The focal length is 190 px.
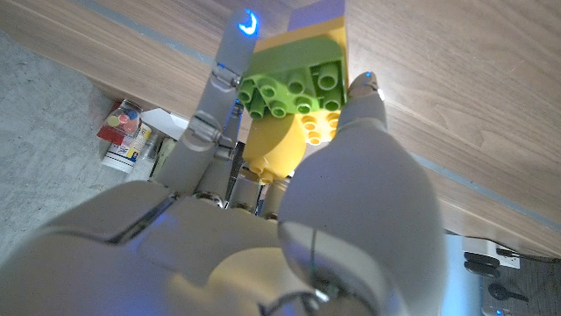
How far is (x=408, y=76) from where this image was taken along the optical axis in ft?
0.66

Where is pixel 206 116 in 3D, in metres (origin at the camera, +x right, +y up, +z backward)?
(-0.036, 0.022, -0.099)

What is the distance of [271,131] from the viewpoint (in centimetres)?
13.6

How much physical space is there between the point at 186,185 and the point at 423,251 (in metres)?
0.09

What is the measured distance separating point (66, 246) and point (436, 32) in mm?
244

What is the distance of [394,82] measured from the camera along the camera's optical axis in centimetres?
21.2

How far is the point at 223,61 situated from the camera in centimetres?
9.9

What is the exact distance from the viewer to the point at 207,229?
0.223 ft

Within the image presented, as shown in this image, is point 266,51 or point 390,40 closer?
point 266,51

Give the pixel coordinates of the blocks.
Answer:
(294, 100)

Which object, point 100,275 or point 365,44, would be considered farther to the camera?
point 365,44

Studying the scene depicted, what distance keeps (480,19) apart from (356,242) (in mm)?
194

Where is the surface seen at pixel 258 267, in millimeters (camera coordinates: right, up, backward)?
(-6, -30, -61)

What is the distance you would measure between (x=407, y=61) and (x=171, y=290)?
23.8 cm

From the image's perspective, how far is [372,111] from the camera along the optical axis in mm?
90

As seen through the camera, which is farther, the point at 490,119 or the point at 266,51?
the point at 490,119

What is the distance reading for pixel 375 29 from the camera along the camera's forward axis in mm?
169

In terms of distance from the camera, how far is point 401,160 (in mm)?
61
